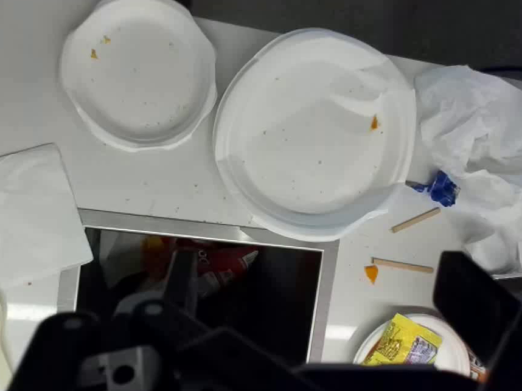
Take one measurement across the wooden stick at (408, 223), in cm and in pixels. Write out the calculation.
Actual size: about 6.4 cm
Opposite edges: (391, 231), (440, 209)
Size in pixels = sqrt((440 - 391)^2 + (231 - 209)^2) = 54 px
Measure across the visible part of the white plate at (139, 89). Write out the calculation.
Actual size: about 14.4 cm
Opposite edges: (61, 75), (214, 75)
Size in pixels = 214 - 61 = 153 px
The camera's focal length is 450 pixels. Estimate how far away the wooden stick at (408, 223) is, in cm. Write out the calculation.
Distance = focal length * actual size / size in pixels = 450 * 6.4 / 54 = 53.3 cm
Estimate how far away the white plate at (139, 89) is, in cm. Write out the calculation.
Distance = focal length * actual size / size in pixels = 450 * 14.4 / 153 = 42.4 cm
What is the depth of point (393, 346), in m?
0.505
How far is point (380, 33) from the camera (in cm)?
134.0
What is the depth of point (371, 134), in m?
0.487
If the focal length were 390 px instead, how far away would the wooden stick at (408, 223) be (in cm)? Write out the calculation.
Distance = focal length * actual size / size in pixels = 390 * 6.4 / 54 = 46.2 cm
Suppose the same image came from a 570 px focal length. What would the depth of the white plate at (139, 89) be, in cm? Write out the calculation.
Distance = focal length * actual size / size in pixels = 570 * 14.4 / 153 = 53.6 cm
